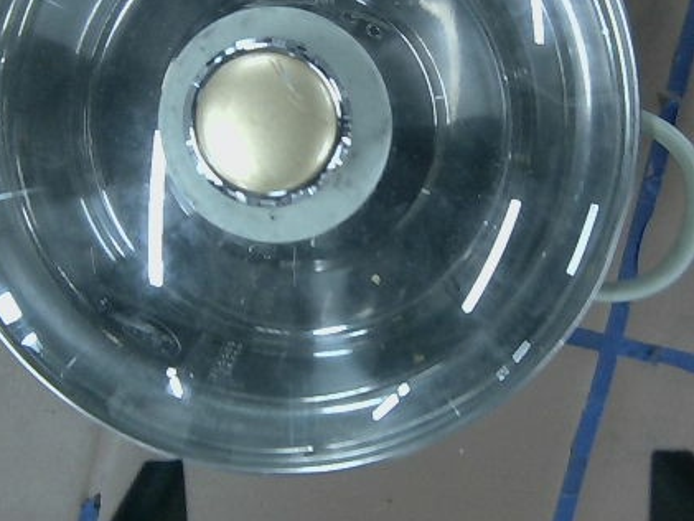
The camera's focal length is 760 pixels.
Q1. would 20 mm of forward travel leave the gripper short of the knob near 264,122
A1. Yep.

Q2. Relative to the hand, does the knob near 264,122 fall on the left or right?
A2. Left.

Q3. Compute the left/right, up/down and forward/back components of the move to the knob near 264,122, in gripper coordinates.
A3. Left 37 mm; up 74 mm; forward 49 mm.

